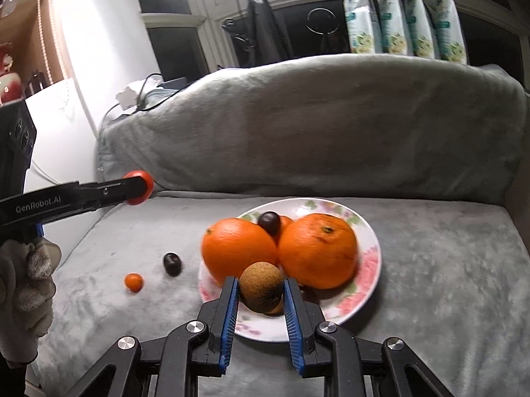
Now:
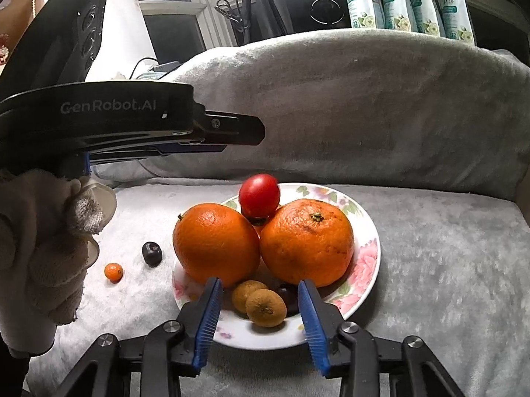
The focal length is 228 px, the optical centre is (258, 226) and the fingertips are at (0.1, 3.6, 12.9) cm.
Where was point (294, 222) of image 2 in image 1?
[309, 234]
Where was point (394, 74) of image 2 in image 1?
[391, 97]
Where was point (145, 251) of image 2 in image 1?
[166, 262]
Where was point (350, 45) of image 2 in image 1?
[352, 71]
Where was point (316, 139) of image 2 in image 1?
[320, 157]
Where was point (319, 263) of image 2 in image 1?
[331, 268]
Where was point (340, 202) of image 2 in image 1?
[345, 215]
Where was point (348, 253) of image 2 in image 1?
[355, 258]
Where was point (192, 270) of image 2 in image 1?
[221, 277]
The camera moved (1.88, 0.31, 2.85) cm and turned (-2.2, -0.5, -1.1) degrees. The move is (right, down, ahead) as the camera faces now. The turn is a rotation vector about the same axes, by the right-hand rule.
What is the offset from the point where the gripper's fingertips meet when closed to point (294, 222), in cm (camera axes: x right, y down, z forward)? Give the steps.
Same point in image 1: (309, 234)
Lens distortion: small
Without the rotation = (309, 234) rotated by (2.2, 0.5, 1.1) degrees = (311, 226)
Parallax in x = 311 - 294 = 17 px
Pixels from centre = 311 - 258 = 53 px
Depth = (focal length * move right - pixels from centre * move ahead) / parallax = (228 * 1.88 - 53 * 2.85) / 17 = (428.64 - 151.05) / 17 = 277.59 / 17 = 16.3 cm
Right of the camera = (x - centre x) * depth / focal length = (294 - 258) * 16.3 / 228 = 2.6 cm
Down from the camera = (y - centre y) * depth / focal length = (222 - 226) * 16.3 / 228 = -0.3 cm
From the fingertips = (right, down, depth) - fingertips = (2.6, -0.3, 16.3) - (0.1, 3.6, 12.9) = (2.5, -3.9, 3.4) cm
Would closing now pinch that exact spot? no
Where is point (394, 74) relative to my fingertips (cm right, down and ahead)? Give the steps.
Same point in image 1: (391, 97)
Lens distortion: too large to triangulate
Depth by eye ~ 16.6 cm
Right of the camera ~ 14.3 cm
Down from the camera ~ -16.0 cm
From the fingertips = (right, down, depth) - fingertips = (14.3, -16.0, 16.6) - (0.1, 3.6, 12.9) = (14.2, -19.6, 3.7) cm
Would closing now pinch that exact spot? no
